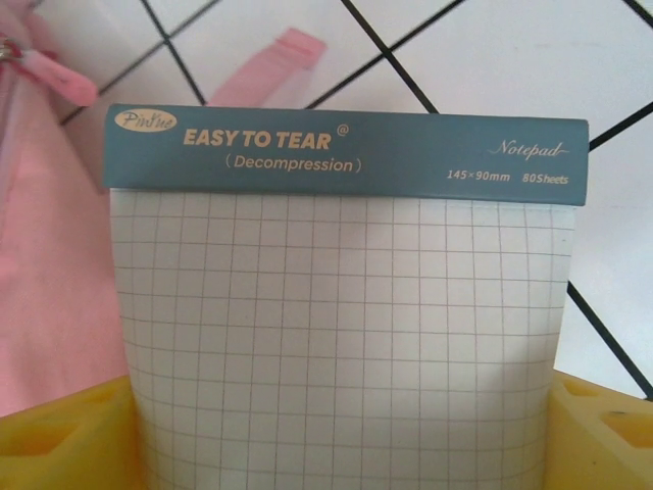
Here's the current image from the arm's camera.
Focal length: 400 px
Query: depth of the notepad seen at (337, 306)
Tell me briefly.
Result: In this image, the depth of the notepad seen at (337, 306) is roughly 74 millimeters.
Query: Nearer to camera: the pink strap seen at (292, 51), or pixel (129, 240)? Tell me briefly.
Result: Of the pink strap seen at (292, 51) and pixel (129, 240), the camera is closer to pixel (129, 240).
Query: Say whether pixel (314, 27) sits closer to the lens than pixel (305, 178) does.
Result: no
